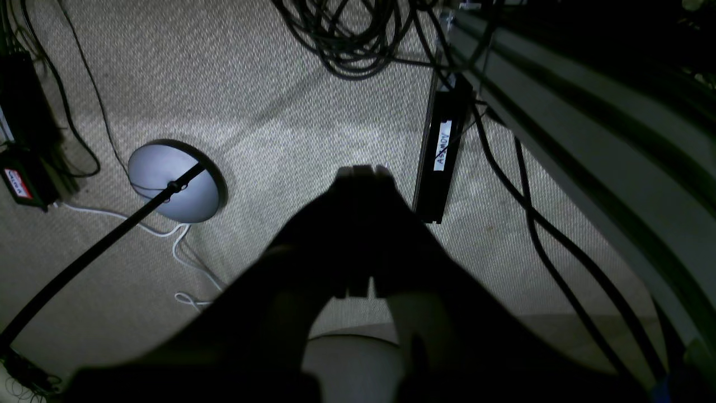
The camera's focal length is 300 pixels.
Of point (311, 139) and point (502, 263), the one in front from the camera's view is point (311, 139).
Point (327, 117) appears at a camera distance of 59.5 centimetres.
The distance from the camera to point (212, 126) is 63.6 centimetres.
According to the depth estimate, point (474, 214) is 68.3 centimetres from the camera.
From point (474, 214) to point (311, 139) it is 39.2 centimetres.
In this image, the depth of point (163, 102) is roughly 61.5 centimetres.
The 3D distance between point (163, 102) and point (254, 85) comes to 21.0 centimetres.
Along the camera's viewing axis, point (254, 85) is 57.0 centimetres out.
